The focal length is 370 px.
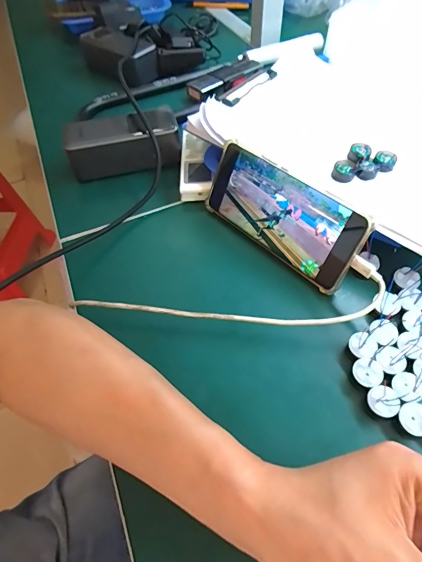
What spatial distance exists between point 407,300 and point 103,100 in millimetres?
474

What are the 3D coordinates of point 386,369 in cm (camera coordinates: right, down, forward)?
(13.3, 6.6, 27.6)

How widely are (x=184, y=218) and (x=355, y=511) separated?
1.009ft

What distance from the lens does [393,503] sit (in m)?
0.17

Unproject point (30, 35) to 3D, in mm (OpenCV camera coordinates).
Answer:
(-320, -439, 637)

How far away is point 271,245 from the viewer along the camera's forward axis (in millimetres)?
358

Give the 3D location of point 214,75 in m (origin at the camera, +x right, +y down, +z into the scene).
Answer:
(0.005, -0.303, 0.522)

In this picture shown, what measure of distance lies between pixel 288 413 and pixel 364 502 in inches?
4.61

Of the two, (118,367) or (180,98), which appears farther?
(180,98)

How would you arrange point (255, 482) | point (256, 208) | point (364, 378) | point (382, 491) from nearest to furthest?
point (382, 491) < point (255, 482) < point (364, 378) < point (256, 208)

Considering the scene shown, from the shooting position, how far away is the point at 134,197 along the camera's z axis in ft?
1.33

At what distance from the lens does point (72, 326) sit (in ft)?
0.85

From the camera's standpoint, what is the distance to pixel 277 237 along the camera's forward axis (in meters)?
0.35

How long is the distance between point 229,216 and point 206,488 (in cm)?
25.5

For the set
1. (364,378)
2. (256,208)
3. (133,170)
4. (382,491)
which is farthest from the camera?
(133,170)

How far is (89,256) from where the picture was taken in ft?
1.21

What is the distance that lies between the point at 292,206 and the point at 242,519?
9.52 inches

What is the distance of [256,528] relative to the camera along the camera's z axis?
7.04 inches

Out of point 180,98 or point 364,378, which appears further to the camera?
point 180,98

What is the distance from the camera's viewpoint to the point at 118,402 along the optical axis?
0.23m

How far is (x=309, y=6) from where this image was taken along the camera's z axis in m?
0.68

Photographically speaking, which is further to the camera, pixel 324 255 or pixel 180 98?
pixel 180 98

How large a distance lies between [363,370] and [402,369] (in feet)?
0.10
